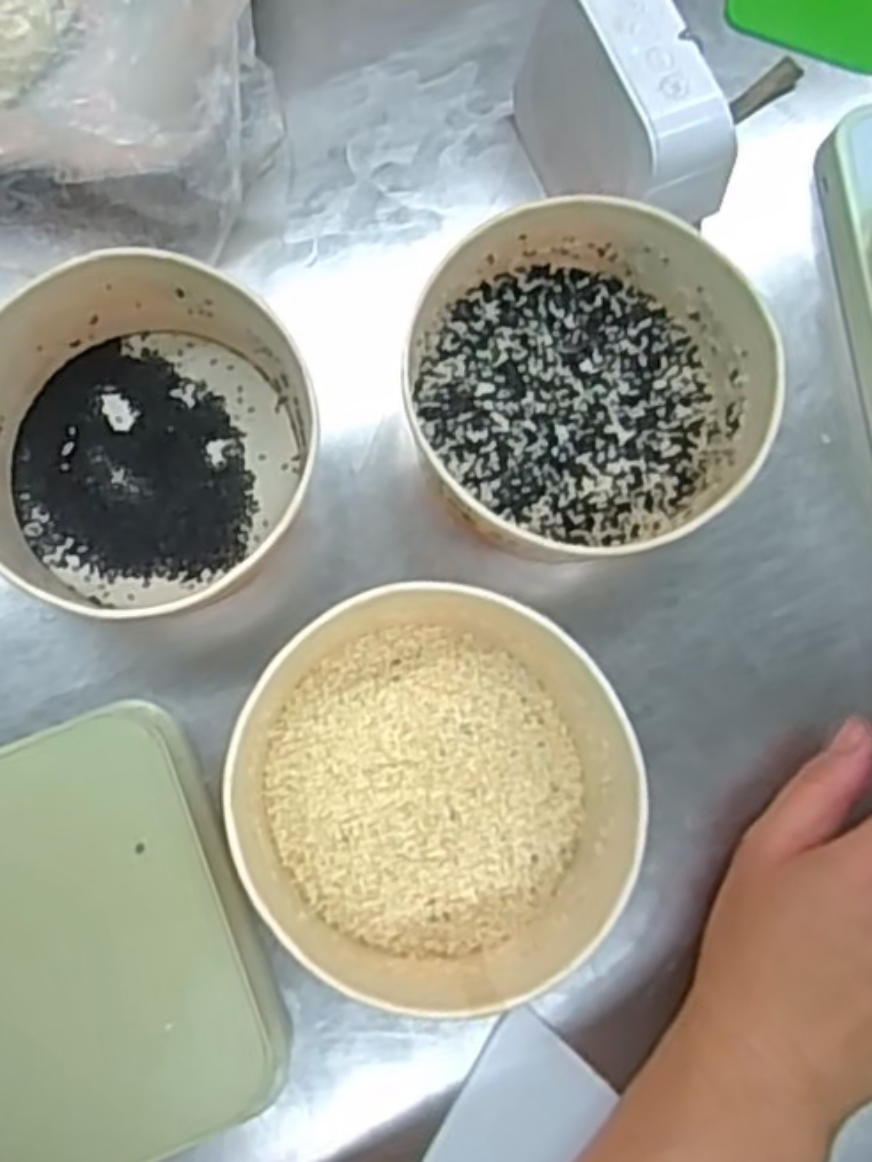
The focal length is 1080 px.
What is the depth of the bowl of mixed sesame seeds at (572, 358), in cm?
41.1
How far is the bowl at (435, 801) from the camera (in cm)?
37.5
